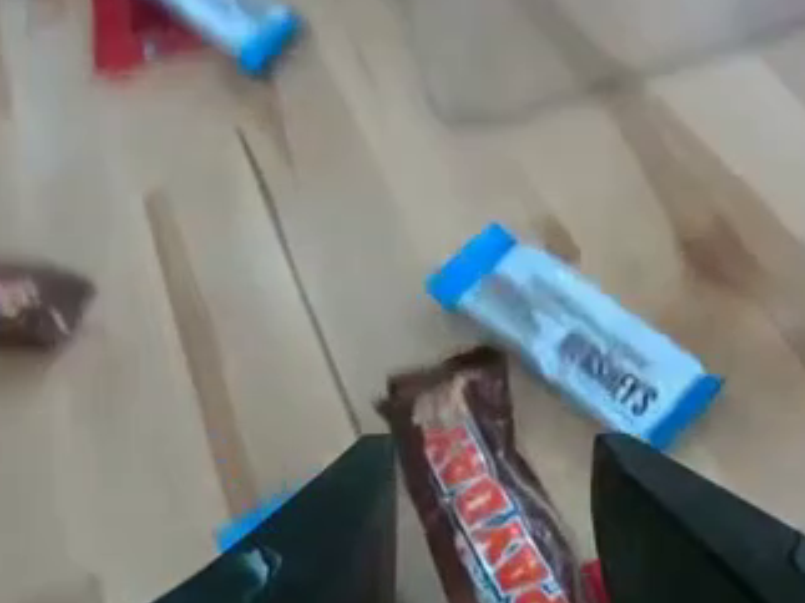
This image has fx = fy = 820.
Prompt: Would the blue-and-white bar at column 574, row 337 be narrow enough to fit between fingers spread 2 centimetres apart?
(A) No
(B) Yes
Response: A

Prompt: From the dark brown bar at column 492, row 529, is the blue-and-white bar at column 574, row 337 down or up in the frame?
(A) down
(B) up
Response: B

